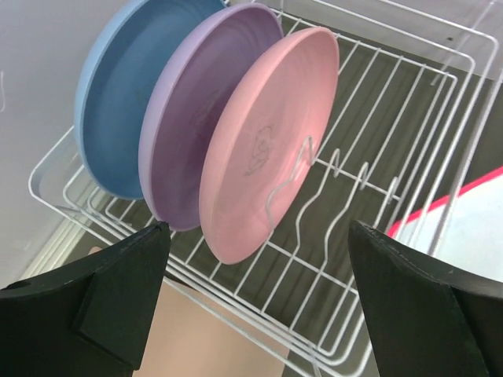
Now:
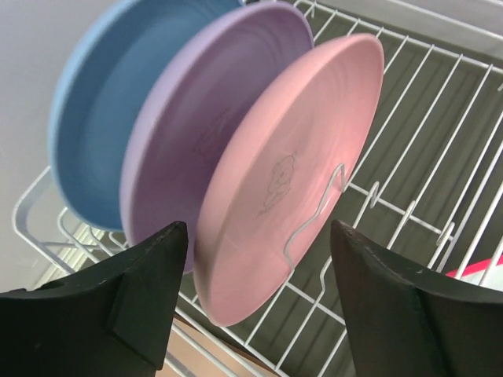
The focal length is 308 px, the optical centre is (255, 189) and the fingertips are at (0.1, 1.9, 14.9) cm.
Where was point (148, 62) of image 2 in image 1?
[150, 51]
